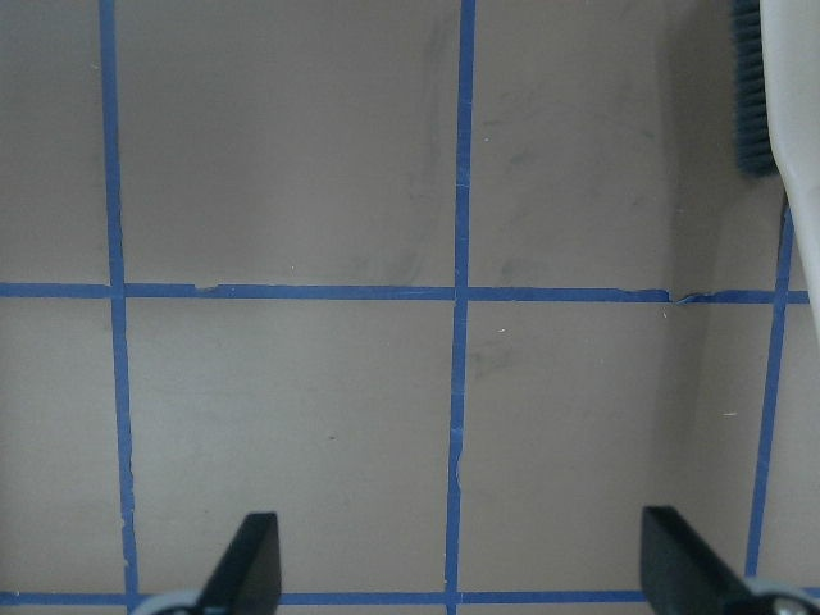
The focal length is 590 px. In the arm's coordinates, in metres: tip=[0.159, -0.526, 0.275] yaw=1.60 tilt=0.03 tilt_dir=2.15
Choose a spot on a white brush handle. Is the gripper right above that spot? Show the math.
White brush handle: pixel (789, 22)
Going straight down, the gripper lands at: (420, 358)
Gap right in the picture ≈ 0.226 m
Gap up in the picture ≈ 0.214 m
Picture right, in the arm's axes = (cos(yaw), sin(yaw)) = (cos(1.60), sin(1.60)) = (-0.029, 1.000)
Picture up, in the arm's axes = (-sin(yaw), cos(yaw)) = (-1.000, -0.029)
Move = gap right × picture right + gap up × picture up = 0.226 × (-0.029, 1.000) + 0.214 × (-1.000, -0.029) = (-0.221, 0.220) m
New position = tip + move = (0.159, -0.526) + (-0.221, 0.220) = (-0.062, -0.306) m
Distance to move = √((-0.221)² + 0.220²) = 0.312 m
Lined up (within 0.02 m)? 0.312 ≥ 0.02, so no
